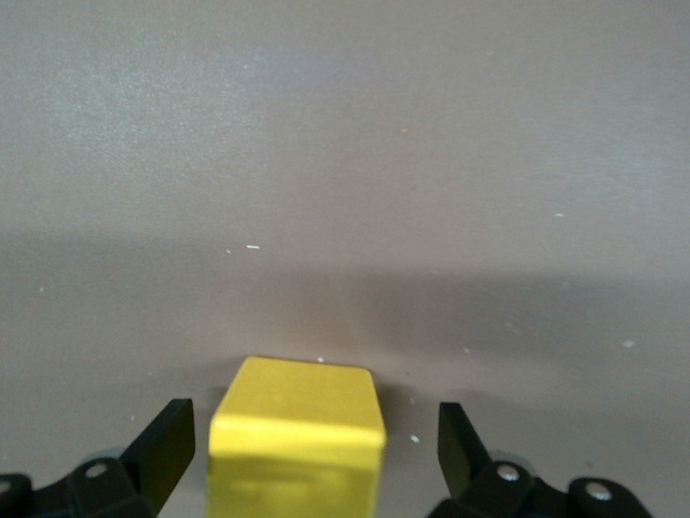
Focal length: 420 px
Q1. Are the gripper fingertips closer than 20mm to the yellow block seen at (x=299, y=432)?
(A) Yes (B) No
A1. B

